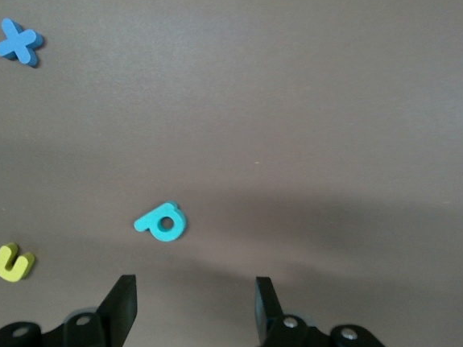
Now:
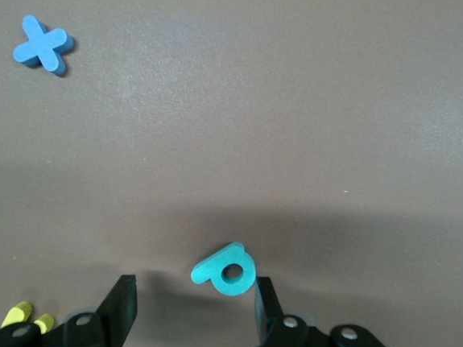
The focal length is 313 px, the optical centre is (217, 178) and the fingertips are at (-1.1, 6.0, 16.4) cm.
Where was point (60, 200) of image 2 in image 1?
[37, 165]
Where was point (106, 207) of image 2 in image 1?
[72, 171]
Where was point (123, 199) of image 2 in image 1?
[85, 165]
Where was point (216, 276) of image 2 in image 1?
[153, 226]
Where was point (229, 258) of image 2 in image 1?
[163, 212]
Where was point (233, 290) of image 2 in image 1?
[167, 237]
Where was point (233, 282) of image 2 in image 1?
[166, 231]
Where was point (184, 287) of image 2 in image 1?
[129, 234]
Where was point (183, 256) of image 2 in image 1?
[129, 211]
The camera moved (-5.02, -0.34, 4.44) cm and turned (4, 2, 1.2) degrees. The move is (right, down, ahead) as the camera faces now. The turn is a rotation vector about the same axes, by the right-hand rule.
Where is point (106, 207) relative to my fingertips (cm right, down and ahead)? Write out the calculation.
Match in image 1: (72, 171)
Lens distortion: small
Corrected for the turn = (72, 171) rotated by (-4, -2, -1.2) degrees = (58, 196)
Parallax in x = 58 - 106 = -48 px
Pixels from centre = 58 - 217 = -159 px
Depth = (focal length * move right - pixels from centre * move ahead) / parallax = (313 * (-5.02) - (-159) * 4.44) / (-48) = (-1571.26 - (-705.96)) / (-48) = -865.3 / (-48) = 18.0 cm
Right of the camera = (x - centre x) * depth / focal length = (106 - 217) * 18.0 / 313 = -6.4 cm
Down from the camera = (y - centre y) * depth / focal length = (207 - 178) * 18.0 / 313 = 1.7 cm
Offset = (right, down, depth) - fingertips = (-6.4, 1.7, 18.0) - (-1.1, 6.0, 16.4) = (-5.3, -4.3, 1.6) cm
Is that point where the fingertips would close? no
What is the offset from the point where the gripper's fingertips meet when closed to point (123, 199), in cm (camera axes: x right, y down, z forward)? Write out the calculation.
Match in image 1: (85, 165)
Lens distortion: small
Corrected for the turn = (85, 165) rotated by (-4, -2, -1.2) degrees = (72, 190)
Parallax in x = 72 - 123 = -51 px
Pixels from centre = 72 - 217 = -145 px
Depth = (focal length * move right - pixels from centre * move ahead) / parallax = (313 * (-5.02) - (-145) * 4.44) / (-51) = (-1571.26 - (-643.8)) / (-51) = -927.46 / (-51) = 18.2 cm
Right of the camera = (x - centre x) * depth / focal length = (123 - 217) * 18.2 / 313 = -5.5 cm
Down from the camera = (y - centre y) * depth / focal length = (199 - 178) * 18.2 / 313 = 1.2 cm
Offset = (right, down, depth) - fingertips = (-5.5, 1.2, 18.2) - (-1.1, 6.0, 16.4) = (-4.4, -4.8, 1.8) cm
Is that point where the fingertips would close? no
